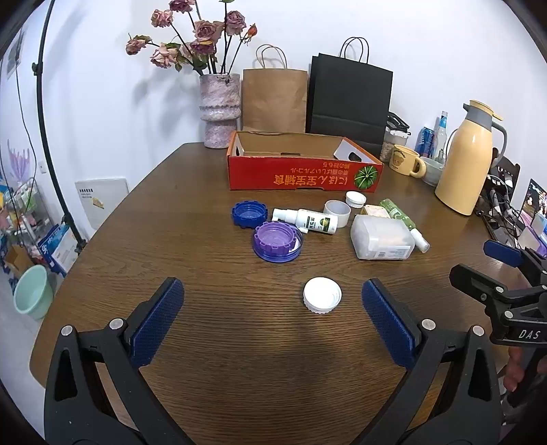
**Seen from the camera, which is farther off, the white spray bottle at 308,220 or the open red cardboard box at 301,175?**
open red cardboard box

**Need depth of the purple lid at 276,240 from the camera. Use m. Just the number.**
0.267

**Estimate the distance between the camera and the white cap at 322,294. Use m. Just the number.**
0.202

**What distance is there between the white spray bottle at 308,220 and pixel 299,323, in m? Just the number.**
0.150

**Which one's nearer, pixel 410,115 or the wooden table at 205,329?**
wooden table at 205,329

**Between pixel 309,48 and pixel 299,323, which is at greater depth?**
pixel 309,48

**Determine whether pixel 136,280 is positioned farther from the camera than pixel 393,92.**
no

